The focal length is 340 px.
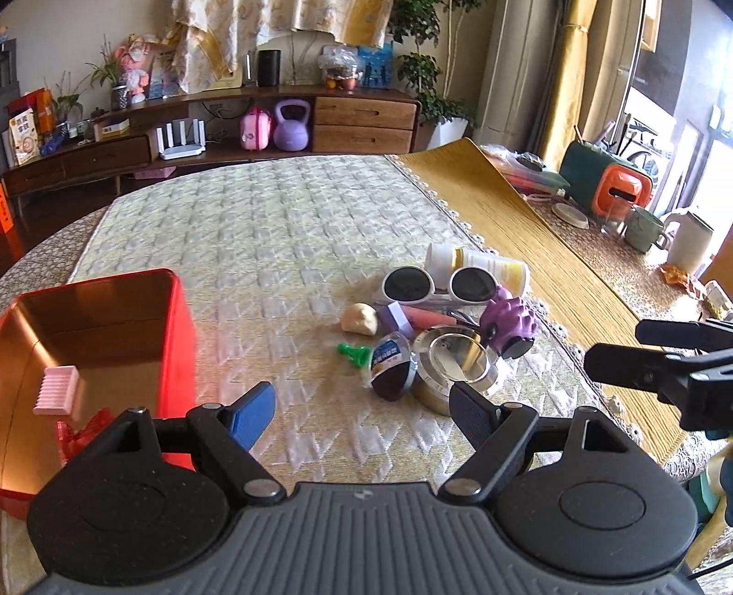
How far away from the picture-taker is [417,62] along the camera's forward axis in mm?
1447

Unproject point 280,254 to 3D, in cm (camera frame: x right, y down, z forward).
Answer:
(-9.0, -5.6, 36.4)

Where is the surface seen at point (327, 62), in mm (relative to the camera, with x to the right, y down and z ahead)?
(-170, -1189, 1368)

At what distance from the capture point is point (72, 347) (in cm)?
22.7

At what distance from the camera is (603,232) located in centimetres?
55.3

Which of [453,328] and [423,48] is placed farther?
[423,48]

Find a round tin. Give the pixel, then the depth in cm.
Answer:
(458, 366), 24.6 cm

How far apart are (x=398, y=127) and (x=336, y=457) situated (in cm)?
166.2

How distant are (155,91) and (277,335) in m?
1.904

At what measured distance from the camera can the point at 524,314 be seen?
0.853 feet

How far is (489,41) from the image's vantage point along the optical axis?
1.362m

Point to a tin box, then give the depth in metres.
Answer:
(174, 348), 0.193 metres

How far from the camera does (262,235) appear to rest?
0.388 meters

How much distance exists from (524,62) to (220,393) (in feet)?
6.209

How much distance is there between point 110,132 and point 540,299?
76.44 inches

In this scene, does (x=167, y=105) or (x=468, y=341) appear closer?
(x=468, y=341)

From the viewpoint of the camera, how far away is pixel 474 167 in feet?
1.971

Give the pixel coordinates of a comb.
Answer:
(56, 389)

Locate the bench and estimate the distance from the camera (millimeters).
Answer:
(284,238), 389 millimeters

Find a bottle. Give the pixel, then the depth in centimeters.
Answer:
[505, 272], 31.3 centimeters

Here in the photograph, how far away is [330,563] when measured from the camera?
40mm

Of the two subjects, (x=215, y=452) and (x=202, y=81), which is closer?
(x=215, y=452)
